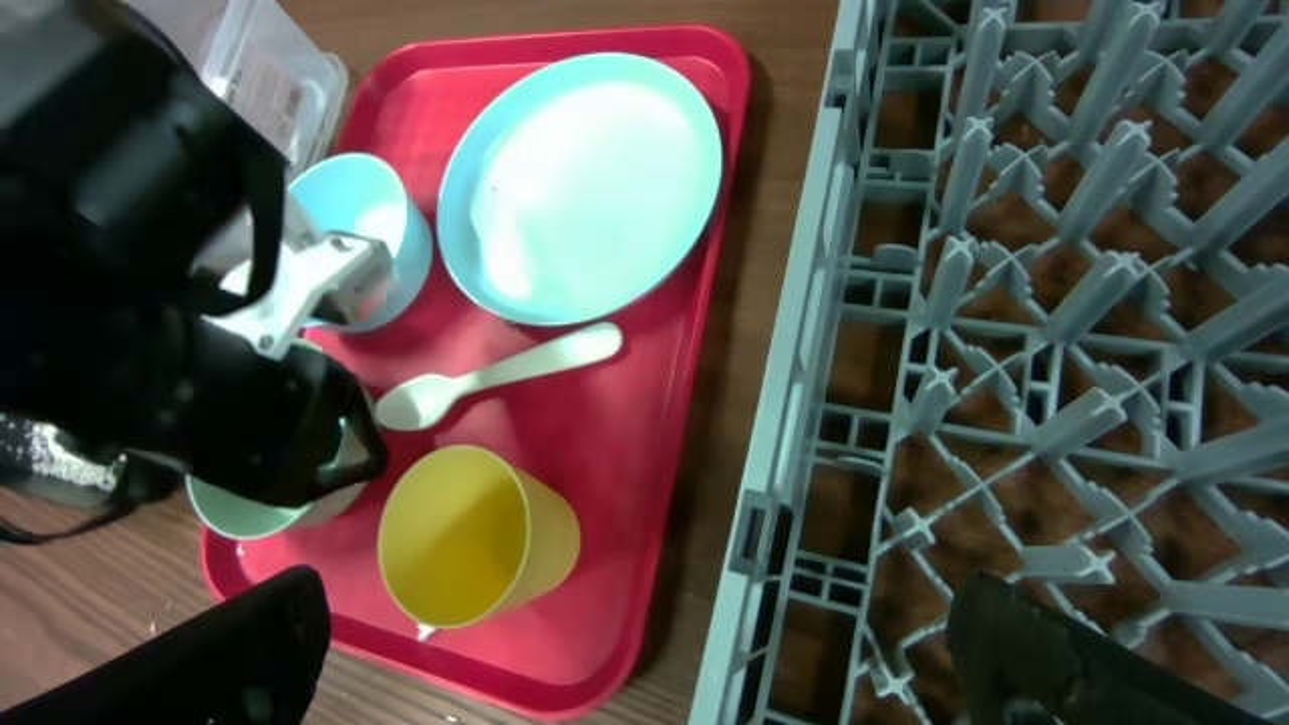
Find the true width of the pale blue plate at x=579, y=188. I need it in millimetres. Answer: 186
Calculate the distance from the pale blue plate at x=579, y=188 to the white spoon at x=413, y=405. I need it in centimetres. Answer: 16.9
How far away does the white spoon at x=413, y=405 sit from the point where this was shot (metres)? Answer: 0.393
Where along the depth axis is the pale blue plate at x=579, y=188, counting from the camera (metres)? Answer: 0.413
